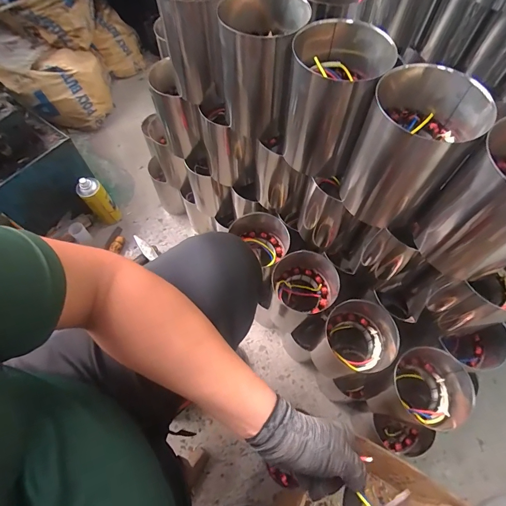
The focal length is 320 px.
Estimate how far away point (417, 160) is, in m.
0.371
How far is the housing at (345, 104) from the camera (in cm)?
47.8
